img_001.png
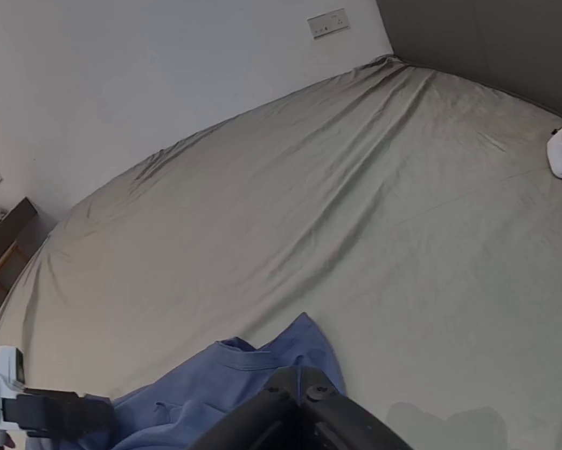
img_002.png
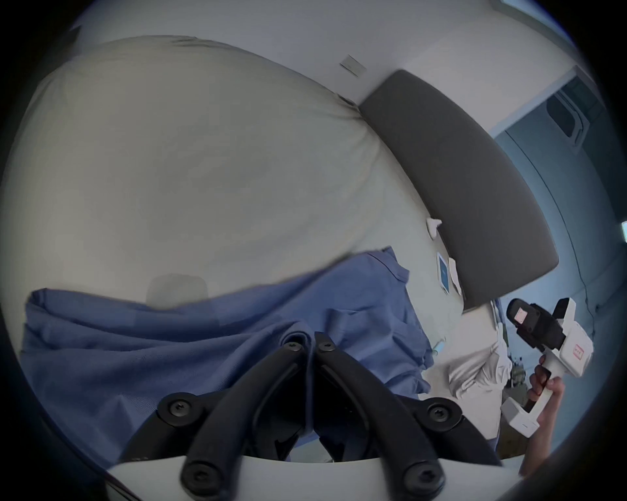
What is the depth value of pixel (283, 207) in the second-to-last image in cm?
roughly 57.2 cm

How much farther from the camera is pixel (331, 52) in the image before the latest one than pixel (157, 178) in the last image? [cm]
111.9 cm

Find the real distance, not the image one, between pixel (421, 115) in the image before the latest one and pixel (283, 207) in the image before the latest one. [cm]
roughly 40.8 cm

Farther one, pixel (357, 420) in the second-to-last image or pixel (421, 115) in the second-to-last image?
pixel (421, 115) in the second-to-last image

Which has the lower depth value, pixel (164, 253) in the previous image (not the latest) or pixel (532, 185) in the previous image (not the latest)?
pixel (532, 185) in the previous image (not the latest)

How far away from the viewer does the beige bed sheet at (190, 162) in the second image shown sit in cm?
roughly 16.8 cm

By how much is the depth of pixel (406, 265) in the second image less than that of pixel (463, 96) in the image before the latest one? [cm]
29.4 cm

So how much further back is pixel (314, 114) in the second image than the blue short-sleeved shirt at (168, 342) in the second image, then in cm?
roughly 37.1 cm

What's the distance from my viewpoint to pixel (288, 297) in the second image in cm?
roughly 17.3 cm

